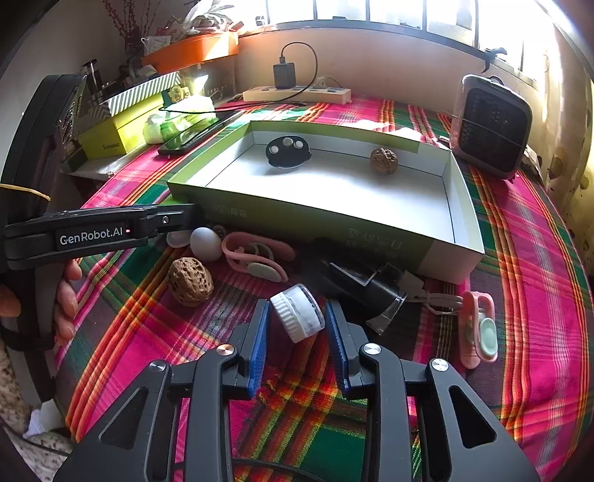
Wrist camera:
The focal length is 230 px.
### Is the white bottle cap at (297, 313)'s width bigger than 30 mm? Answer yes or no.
no

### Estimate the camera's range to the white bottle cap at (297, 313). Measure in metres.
Looks like 0.10 m.

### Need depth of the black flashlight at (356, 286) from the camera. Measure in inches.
I'd say 5 in.

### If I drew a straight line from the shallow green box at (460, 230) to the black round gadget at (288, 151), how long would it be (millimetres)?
approx 179 mm

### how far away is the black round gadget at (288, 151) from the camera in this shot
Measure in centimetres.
22 cm from the camera.

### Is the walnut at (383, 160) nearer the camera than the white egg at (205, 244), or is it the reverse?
The white egg is closest.

